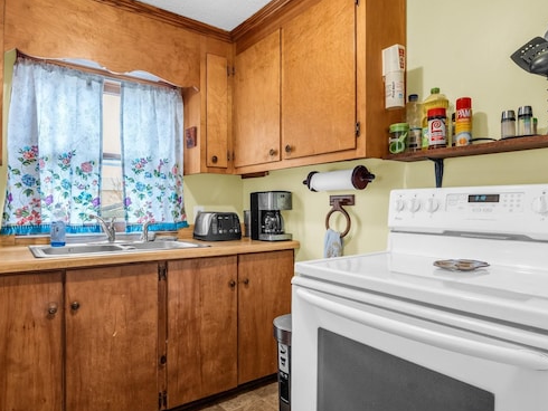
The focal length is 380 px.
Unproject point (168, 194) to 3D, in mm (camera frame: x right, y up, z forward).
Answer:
(-702, 69, 2455)

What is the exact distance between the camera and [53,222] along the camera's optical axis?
198 centimetres

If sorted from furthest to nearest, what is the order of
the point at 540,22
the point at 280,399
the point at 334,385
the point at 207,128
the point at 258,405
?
the point at 207,128 → the point at 258,405 → the point at 280,399 → the point at 540,22 → the point at 334,385

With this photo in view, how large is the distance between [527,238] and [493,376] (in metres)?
0.60

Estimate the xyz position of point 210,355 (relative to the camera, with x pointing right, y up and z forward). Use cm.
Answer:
(-34, -80, 195)

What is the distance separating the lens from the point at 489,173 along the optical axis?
153 centimetres

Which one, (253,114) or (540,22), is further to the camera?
(253,114)

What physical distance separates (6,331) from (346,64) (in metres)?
1.81

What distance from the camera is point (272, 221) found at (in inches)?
92.9

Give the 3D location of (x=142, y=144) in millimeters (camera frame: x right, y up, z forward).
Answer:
(-841, 388, 2364)

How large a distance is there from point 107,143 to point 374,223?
165 cm

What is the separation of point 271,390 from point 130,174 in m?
1.55

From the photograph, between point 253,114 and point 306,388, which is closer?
point 306,388

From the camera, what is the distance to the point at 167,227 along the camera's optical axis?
2.44m

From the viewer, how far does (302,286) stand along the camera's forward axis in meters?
1.19

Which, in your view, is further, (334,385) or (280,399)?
(280,399)

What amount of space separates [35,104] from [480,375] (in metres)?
2.30

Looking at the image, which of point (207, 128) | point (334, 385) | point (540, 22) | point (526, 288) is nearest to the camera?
point (526, 288)

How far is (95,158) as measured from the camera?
7.15ft

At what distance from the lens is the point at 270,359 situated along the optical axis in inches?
86.5

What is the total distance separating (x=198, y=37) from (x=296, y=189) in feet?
3.70

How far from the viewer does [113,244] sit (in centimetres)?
211

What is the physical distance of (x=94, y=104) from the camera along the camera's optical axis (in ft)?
7.16
